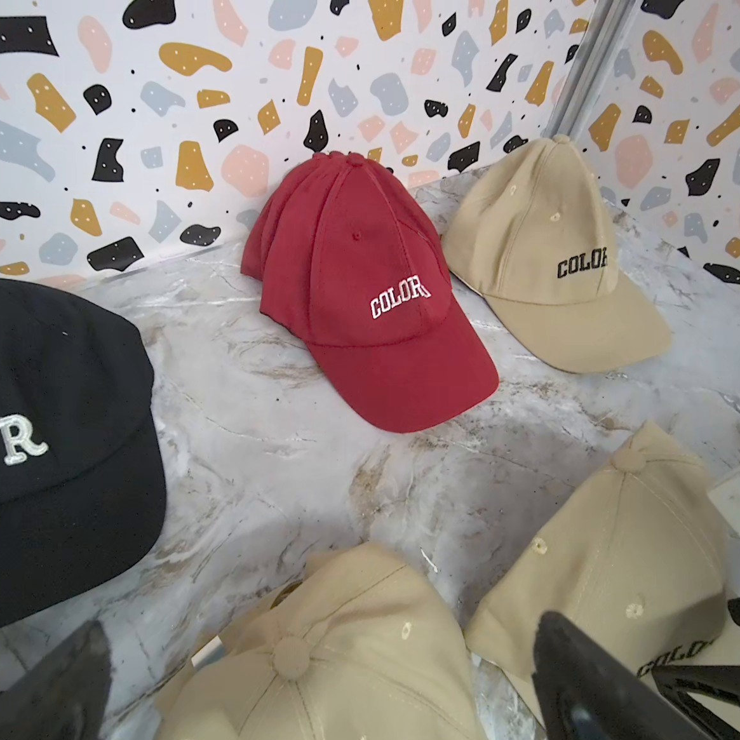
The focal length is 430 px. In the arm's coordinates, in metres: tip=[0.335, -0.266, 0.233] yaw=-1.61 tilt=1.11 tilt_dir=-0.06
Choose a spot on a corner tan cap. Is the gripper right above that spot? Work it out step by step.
Corner tan cap: at (531, 249)
Where the gripper would land: (309, 683)
Gap right in the image ≈ 0.227 m
Gap up in the image ≈ 0.356 m
Image right, in the arm's axes = (cos(yaw), sin(yaw)) = (cos(-1.61), sin(-1.61)) = (-0.039, -0.999)
Image up, in the arm's axes = (-sin(yaw), cos(yaw)) = (0.999, -0.039)
Move = gap right · image right + gap up · image up = 0.227 · (-0.039, -0.999) + 0.356 · (0.999, -0.039) = (0.347, -0.241) m
Goal = tip + move = (0.335, -0.266) + (0.347, -0.241) = (0.682, -0.507) m
Distance to move = √(0.347² + (-0.241)²) = 0.422 m
Lined up (within 0.02 m)? 0.422 ≥ 0.02, so no
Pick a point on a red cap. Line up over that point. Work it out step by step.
Red cap: at (345, 258)
Where the gripper would land: (309, 683)
Gap right in the image ≈ 0.030 m
Gap up in the image ≈ 0.293 m
Image right, in the arm's axes = (cos(yaw), sin(yaw)) = (cos(-1.61), sin(-1.61)) = (-0.039, -0.999)
Image up, in the arm's axes = (-sin(yaw), cos(yaw)) = (0.999, -0.039)
Move = gap right · image right + gap up · image up = 0.030 · (-0.039, -0.999) + 0.293 · (0.999, -0.039) = (0.292, -0.041) m
Goal = tip + move = (0.335, -0.266) + (0.292, -0.041) = (0.627, -0.307) m
Distance to move = √(0.292² + (-0.041)²) = 0.295 m
Lined up already (within 0.02 m)? 0.295 ≥ 0.02, so no
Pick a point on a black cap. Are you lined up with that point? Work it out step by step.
Black cap: at (11, 374)
Where the gripper would land: (309, 683)
Gap right in the image ≈ -0.204 m
Gap up in the image ≈ 0.169 m
Image right, in the arm's axes = (cos(yaw), sin(yaw)) = (cos(-1.61), sin(-1.61)) = (-0.039, -0.999)
Image up, in the arm's axes = (-sin(yaw), cos(yaw)) = (0.999, -0.039)
Move = gap right · image right + gap up · image up = -0.204 · (-0.039, -0.999) + 0.169 · (0.999, -0.039) = (0.177, 0.197) m
Goal = tip + move = (0.335, -0.266) + (0.177, 0.197) = (0.512, -0.069) m
Distance to move = √(0.177² + 0.197²) = 0.265 m
Lined up (within 0.02 m)? 0.265 ≥ 0.02, so no
